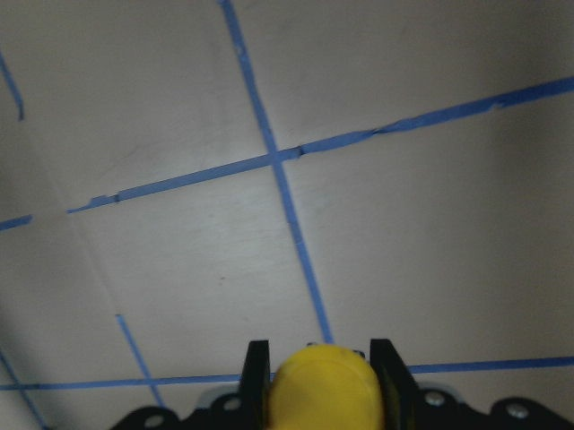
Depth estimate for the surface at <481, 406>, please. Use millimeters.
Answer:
412 mm
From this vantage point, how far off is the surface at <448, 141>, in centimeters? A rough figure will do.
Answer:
33 cm
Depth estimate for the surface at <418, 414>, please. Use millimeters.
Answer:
106 mm
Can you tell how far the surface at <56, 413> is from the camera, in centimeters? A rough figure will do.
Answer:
61 cm
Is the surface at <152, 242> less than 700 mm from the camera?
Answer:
Yes
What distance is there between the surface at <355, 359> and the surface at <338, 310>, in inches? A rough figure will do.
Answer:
11 in
